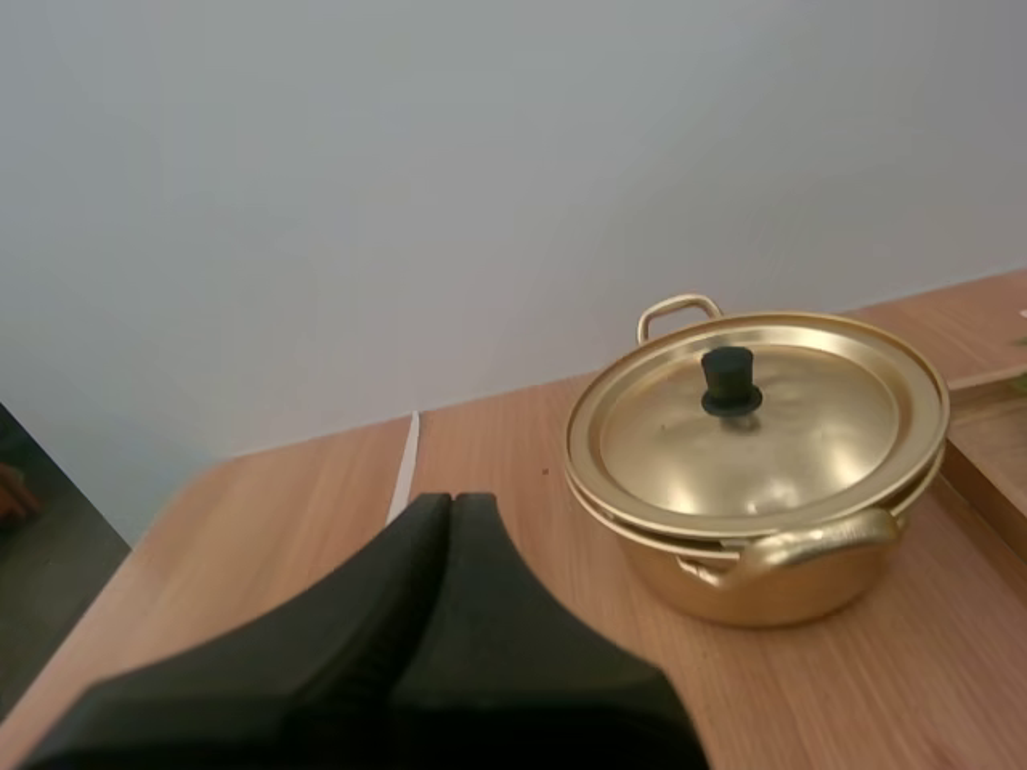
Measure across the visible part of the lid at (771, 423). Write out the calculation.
Physical size ≈ 16.5 cm
Endpoints: (566, 439), (947, 410)
Size in the image = √((947 - 566)² + (439 - 410)²) = 382 px
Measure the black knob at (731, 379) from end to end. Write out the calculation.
Physical size ≈ 3.2 cm
Endpoints: (731, 347), (731, 416)
Size in the image = 416 - 347 = 69 px
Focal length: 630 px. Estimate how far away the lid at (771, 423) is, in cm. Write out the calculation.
Depth = focal length · physical size / size in the image = 630 · 16.5 / 382 = 27.2 cm
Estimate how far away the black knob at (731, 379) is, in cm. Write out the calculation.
Depth = focal length · physical size / size in the image = 630 · 3.2 / 69 = 29.2 cm
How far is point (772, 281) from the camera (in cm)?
48.0
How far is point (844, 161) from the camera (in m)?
0.434
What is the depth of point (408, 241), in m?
0.462
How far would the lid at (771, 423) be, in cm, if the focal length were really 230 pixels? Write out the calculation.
Depth = focal length · physical size / size in the image = 230 · 16.5 / 382 = 9.9 cm
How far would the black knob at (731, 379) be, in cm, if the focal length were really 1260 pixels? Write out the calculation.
Depth = focal length · physical size / size in the image = 1260 · 3.2 / 69 = 58.4 cm
